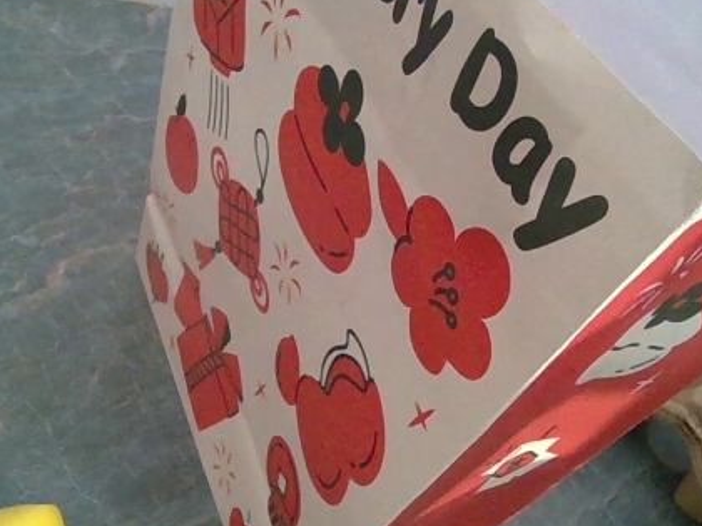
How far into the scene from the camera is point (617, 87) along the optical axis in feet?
0.315

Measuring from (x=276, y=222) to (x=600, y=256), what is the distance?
0.132 meters

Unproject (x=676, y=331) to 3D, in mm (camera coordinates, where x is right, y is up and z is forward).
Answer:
(85, -18, 166)

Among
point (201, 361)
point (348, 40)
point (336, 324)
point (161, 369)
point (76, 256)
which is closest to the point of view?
point (348, 40)

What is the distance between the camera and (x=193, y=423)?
0.316 meters

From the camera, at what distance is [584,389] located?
173mm

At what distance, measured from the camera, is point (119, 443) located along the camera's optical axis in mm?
303

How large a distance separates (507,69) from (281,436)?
0.166m

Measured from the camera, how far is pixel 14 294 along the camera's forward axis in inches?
13.07

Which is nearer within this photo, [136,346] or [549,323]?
[549,323]

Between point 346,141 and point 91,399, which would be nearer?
point 346,141

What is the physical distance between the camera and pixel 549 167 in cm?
10.9

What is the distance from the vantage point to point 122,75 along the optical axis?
472mm

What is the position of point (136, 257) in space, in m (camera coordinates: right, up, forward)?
(-0.118, 0.003, 0.369)

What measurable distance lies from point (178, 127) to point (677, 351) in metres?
0.210

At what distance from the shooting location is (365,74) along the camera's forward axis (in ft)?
0.524

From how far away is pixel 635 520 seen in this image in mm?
379

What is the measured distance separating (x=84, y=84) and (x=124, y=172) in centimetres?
8.6

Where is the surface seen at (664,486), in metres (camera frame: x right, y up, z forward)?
(0.200, -0.143, 0.406)

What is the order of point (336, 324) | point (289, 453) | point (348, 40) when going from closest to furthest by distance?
point (348, 40), point (336, 324), point (289, 453)

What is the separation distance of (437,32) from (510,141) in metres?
0.031

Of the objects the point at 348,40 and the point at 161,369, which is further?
the point at 161,369

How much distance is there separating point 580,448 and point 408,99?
0.492 ft
